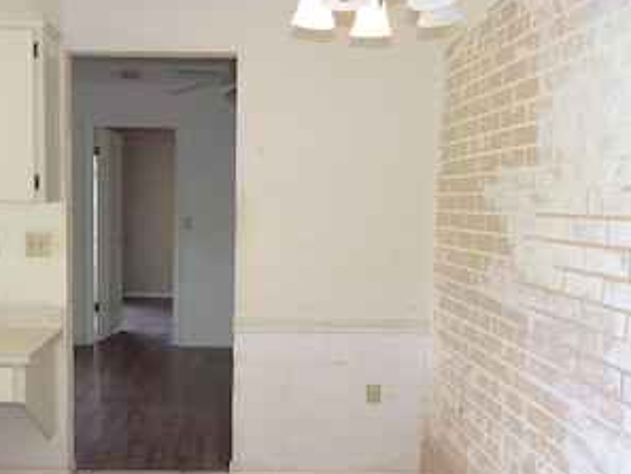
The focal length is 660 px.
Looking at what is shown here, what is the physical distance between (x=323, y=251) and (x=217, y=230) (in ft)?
9.73

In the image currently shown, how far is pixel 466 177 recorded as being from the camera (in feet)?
9.77

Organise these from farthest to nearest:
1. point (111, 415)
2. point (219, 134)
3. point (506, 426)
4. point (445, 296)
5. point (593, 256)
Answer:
point (219, 134) → point (111, 415) → point (445, 296) → point (506, 426) → point (593, 256)

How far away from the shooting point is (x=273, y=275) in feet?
10.8

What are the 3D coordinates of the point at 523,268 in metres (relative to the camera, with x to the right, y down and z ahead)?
(0.71, 0.11, 2.41)

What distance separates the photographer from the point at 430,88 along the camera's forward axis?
11.0 feet

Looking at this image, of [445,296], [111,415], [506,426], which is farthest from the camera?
[111,415]

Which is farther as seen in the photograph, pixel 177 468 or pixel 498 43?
pixel 177 468

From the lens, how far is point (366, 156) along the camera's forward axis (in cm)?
333

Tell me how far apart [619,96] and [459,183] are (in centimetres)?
117

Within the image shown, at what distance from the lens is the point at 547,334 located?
222 cm

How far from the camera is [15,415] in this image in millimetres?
3101

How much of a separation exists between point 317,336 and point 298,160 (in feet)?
2.89

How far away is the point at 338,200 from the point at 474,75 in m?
0.84

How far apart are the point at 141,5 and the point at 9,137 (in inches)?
36.4

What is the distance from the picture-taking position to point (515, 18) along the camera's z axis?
8.40 feet

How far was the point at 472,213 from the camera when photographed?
2.89m

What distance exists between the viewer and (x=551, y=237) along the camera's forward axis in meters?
2.22

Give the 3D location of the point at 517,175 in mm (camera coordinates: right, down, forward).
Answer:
(706, -217, 2492)

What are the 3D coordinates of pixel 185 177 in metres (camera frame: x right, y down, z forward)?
(-1.23, -0.55, 6.12)

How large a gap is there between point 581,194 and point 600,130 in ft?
0.63

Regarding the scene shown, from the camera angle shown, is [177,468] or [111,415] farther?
[111,415]

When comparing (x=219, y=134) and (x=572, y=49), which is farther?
(x=219, y=134)
